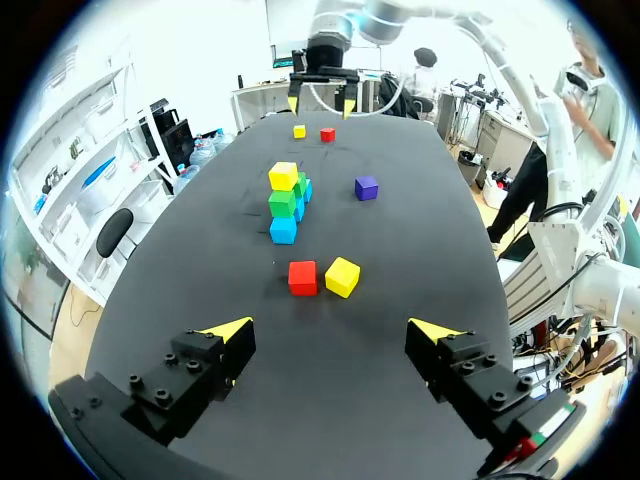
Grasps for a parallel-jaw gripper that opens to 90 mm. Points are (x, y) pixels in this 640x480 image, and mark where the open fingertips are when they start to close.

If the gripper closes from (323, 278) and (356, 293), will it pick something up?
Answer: Yes

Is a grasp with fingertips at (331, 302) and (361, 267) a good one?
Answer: Yes

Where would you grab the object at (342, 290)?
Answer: [[324, 271], [361, 291]]

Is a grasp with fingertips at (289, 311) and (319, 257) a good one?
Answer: Yes

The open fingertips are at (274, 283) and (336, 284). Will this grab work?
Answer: No

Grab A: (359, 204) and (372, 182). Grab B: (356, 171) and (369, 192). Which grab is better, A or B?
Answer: A

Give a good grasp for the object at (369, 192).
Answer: [[351, 194], [379, 190]]

